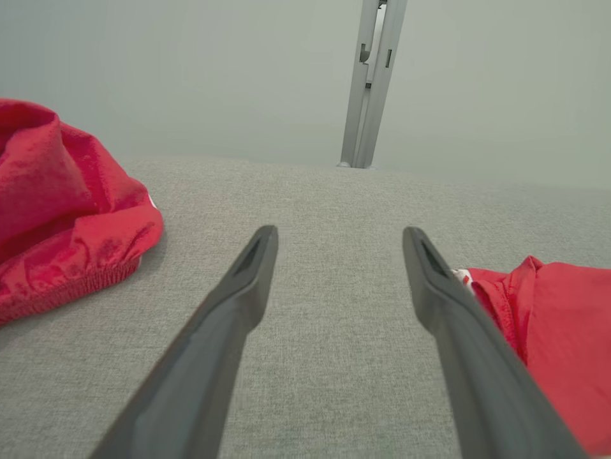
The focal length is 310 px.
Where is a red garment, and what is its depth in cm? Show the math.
Position in the image: (42, 222)
Endpoints: (42, 107), (42, 311)
Apparent size = 311 - 107 = 204 px
True size ≈ 12.8 cm
Distance from the camera = focal length × true size / apparent size = 310 × 12.8 / 204 = 19.5 cm
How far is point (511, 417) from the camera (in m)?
0.052
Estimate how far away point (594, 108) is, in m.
0.757
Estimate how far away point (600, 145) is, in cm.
82.0
